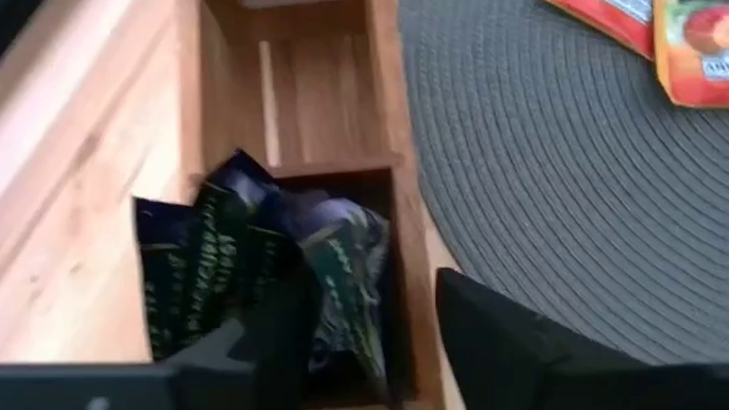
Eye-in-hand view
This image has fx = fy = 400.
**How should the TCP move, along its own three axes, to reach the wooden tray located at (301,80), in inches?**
left by 1.1 inches, up by 2.1 inches, forward by 3.7 inches

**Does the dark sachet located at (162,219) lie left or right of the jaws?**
left

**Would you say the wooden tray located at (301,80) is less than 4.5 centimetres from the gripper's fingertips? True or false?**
false

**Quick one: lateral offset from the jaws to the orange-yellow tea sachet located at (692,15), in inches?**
right by 5.8 inches

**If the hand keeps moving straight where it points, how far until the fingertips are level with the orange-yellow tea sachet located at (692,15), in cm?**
roughly 10.0 centimetres

